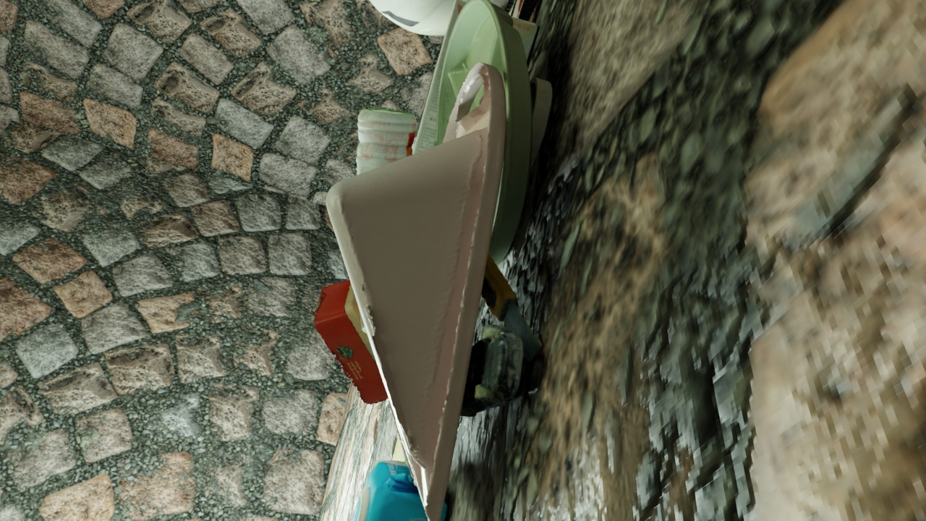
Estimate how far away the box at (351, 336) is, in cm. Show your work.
Endpoints: (328, 285), (366, 403)
True size ≈ 17.0 cm
Apparent size = √((366 - 328)² + (403 - 285)²) = 124 px
Focal length ≈ 660 px
Depth = focal length · true size / apparent size = 660 · 17.0 / 124 = 90.5 cm
